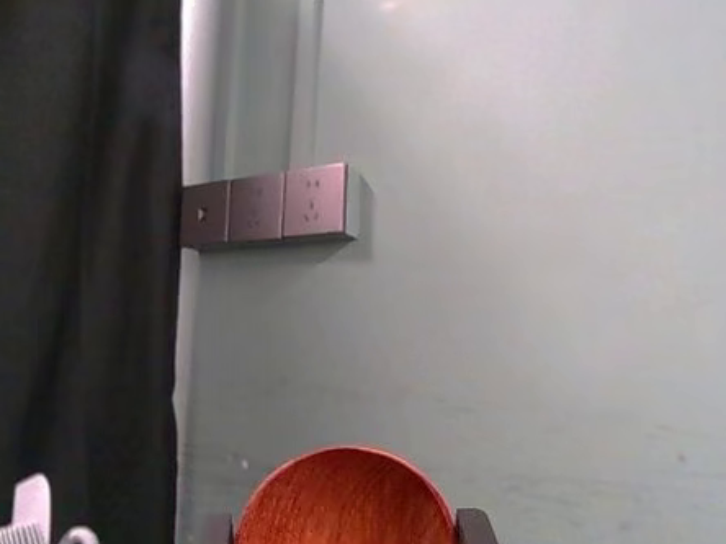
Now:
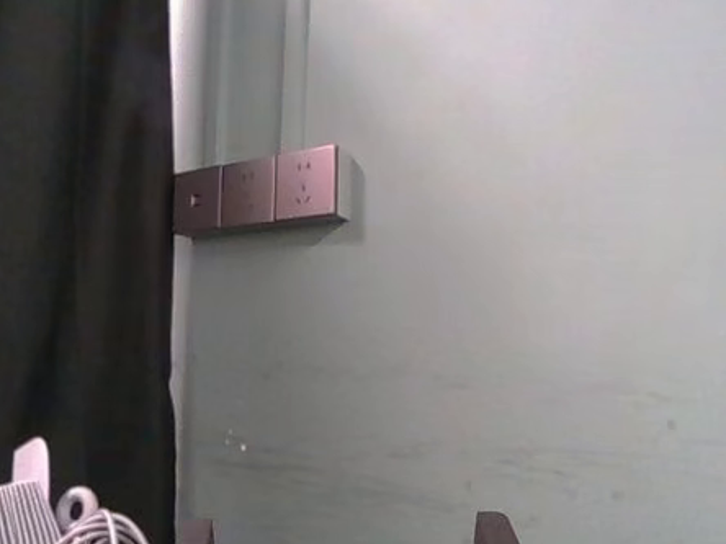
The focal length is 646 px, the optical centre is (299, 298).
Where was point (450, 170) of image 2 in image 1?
[461, 191]
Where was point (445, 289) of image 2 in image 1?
[454, 312]
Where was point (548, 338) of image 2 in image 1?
[558, 365]
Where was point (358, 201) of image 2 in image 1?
[367, 220]
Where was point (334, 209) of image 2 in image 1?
[342, 228]
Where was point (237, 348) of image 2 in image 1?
[242, 364]
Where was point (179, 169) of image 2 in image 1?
[187, 182]
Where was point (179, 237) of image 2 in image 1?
[185, 250]
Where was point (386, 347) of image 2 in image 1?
[393, 368]
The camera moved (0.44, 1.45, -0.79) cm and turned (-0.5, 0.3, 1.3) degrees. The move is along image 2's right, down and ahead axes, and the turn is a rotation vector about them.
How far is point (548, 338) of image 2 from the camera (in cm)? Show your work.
Same point in image 1: (558, 365)
Lens distortion: small
Corrected for the turn = (558, 365) rotated by (0.5, -0.3, -1.3) degrees = (555, 353)
Parallax in y = 353 - 338 = 15 px
Pixels from centre = 353 - 298 = 55 px
Depth = (focal length * move down - pixels from centre * move ahead) / parallax = (646 * 1.45 - 55 * (-0.79)) / 15 = (936.7 - (-43.45)) / 15 = 980.15 / 15 = 65.3 cm
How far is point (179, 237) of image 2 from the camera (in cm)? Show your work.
Same point in image 1: (185, 250)
Lens distortion: small
Corrected for the turn = (185, 250) rotated by (0.5, -0.3, -1.3) degrees = (180, 247)
Parallax in y = 247 - 237 = 10 px
Pixels from centre = 247 - 298 = -51 px
Depth = (focal length * move down - pixels from centre * move ahead) / parallax = (646 * 1.45 - (-51) * (-0.79)) / 10 = (936.7 - 40.29) / 10 = 896.41 / 10 = 89.6 cm
